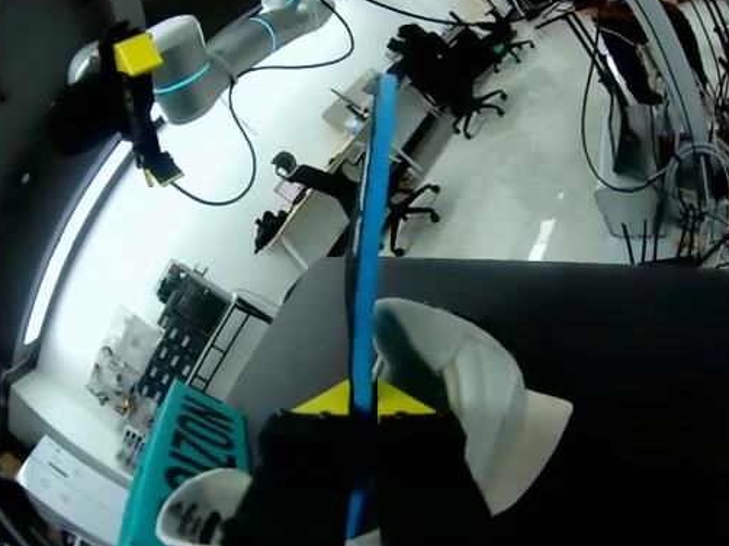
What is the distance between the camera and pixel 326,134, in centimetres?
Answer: approx. 316 cm
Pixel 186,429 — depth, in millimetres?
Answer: approx. 371 mm
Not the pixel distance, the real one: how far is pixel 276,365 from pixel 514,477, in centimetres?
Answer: approx. 50 cm
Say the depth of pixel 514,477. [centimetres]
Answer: approx. 12 cm
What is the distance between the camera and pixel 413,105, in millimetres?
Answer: approx. 3478 mm
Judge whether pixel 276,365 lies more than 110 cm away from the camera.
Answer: nope
